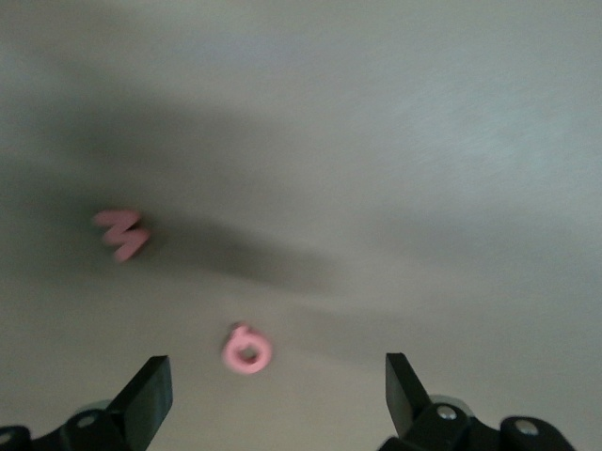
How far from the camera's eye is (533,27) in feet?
0.69

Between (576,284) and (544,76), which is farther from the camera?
(576,284)

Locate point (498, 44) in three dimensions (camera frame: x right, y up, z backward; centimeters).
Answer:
(11.6, 10.8, -21.4)

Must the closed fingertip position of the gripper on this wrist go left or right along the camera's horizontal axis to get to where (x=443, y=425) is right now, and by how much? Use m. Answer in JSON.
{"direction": "right", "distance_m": 0.049}

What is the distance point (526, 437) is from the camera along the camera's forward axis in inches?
3.59

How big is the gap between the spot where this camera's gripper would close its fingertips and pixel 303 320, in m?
0.10

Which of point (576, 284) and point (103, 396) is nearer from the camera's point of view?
point (576, 284)

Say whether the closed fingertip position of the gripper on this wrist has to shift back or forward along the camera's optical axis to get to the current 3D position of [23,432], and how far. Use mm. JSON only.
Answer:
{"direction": "back", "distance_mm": 65}

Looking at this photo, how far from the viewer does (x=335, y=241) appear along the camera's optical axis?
24.8cm

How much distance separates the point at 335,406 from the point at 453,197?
18.2 cm

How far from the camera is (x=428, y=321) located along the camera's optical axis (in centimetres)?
26.3

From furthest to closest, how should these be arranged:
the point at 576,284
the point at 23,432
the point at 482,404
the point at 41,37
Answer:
the point at 482,404 > the point at 576,284 > the point at 41,37 > the point at 23,432

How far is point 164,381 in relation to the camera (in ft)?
0.46

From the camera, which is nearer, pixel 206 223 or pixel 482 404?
pixel 206 223

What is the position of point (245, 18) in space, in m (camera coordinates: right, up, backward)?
(-0.034, 0.123, -0.212)

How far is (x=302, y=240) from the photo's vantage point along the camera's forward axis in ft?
0.81

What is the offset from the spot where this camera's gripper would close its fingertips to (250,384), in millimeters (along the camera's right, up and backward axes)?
(-30, -62, -116)

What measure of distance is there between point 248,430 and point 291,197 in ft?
0.64

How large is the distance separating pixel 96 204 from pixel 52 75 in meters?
0.08

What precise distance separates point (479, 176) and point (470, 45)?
0.259ft

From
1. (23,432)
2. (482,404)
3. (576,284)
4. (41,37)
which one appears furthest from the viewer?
(482,404)

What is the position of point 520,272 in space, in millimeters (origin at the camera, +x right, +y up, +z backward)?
(151, -31, -251)

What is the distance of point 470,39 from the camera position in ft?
0.70

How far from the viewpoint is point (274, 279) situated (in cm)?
25.6

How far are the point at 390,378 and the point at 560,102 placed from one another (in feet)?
0.66

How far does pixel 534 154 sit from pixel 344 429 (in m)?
0.24

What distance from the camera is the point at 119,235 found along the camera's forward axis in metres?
0.24
